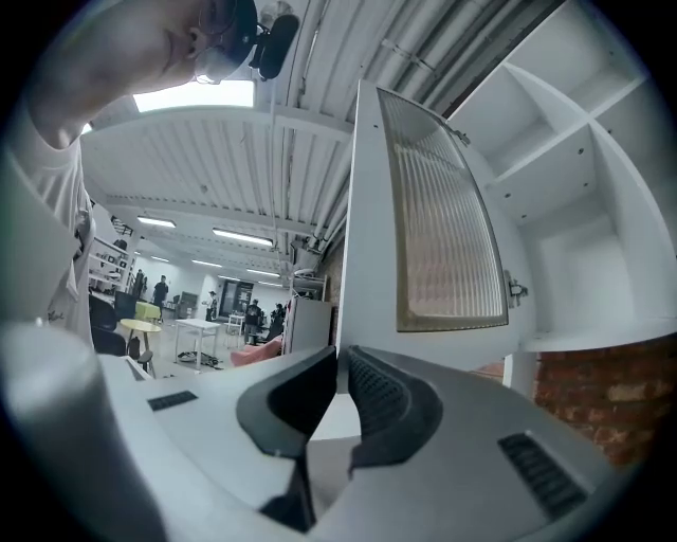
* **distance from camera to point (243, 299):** 3.861 m
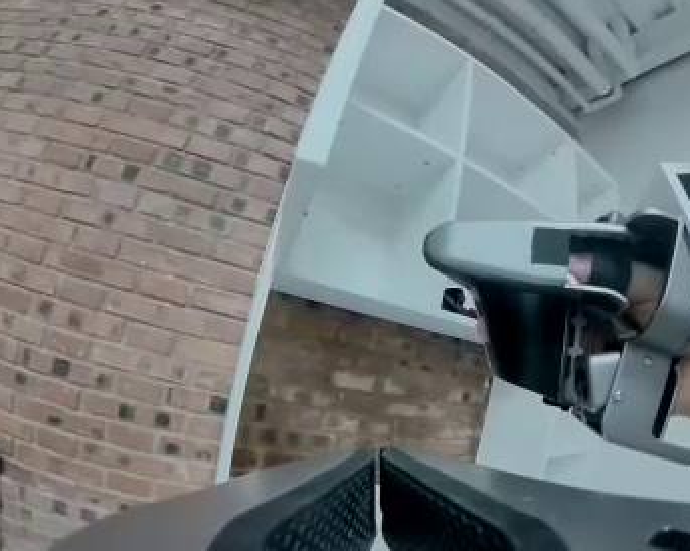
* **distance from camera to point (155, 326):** 0.630 m
